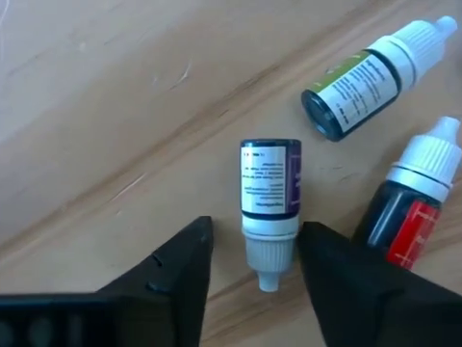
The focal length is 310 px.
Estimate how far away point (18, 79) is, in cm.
11.2
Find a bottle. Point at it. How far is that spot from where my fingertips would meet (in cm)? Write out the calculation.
Where the fingertips would meet: pixel (257, 231), depth ≈ 11.0 cm
Bottle: pixel (359, 87), depth ≈ 8.9 cm
Ahead = object depth - fingertip depth = 8.9 - 11.0 = -2.1 cm
Right of the fingertips ≈ 2.7 cm
Down from the fingertips ≈ -4.5 cm
Straight-line distance = √(ahead² + right² + down²) = √((-2.1)² + 2.7² + (-4.5)²) = 5.7 cm
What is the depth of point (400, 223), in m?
0.092
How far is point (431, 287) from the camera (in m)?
0.062
